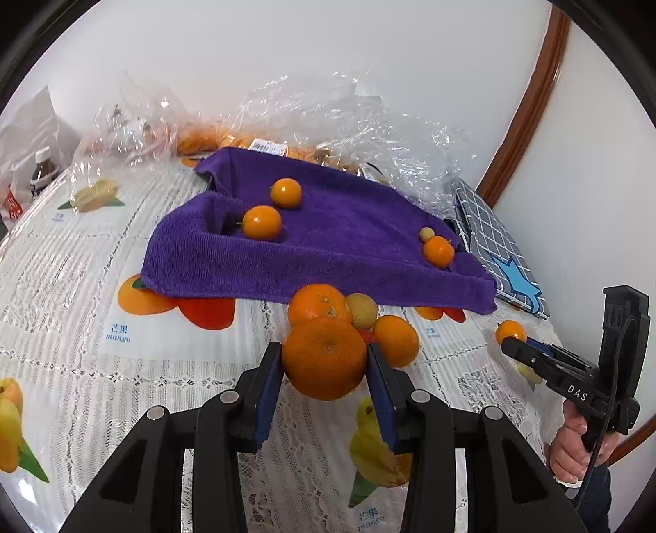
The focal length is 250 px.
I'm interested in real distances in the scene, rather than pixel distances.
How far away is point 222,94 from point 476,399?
1.865ft

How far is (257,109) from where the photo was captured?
336 mm

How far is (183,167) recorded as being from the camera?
0.893 feet

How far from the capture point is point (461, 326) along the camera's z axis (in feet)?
0.799

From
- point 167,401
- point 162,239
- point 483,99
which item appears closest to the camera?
point 167,401

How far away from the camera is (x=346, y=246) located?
0.839 ft

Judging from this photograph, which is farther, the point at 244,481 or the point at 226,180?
the point at 226,180

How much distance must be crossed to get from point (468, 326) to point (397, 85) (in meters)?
0.494

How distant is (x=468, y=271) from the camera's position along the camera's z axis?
30.1 centimetres

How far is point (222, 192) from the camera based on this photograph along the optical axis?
0.211 meters

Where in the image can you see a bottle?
[43,167]

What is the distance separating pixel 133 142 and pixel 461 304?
0.437 m

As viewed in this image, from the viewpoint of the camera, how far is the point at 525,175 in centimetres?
51.0

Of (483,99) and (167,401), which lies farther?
(483,99)

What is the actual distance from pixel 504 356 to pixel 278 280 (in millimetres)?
265

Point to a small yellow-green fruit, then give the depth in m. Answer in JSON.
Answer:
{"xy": [363, 309], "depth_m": 0.173}

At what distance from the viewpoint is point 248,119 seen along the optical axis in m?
0.336

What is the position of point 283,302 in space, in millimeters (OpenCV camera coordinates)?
(-29, 13, 178)

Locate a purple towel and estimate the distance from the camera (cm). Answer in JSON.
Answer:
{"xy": [349, 230], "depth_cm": 28.3}

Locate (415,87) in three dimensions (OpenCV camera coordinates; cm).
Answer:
(20.3, -43.6, 40.3)
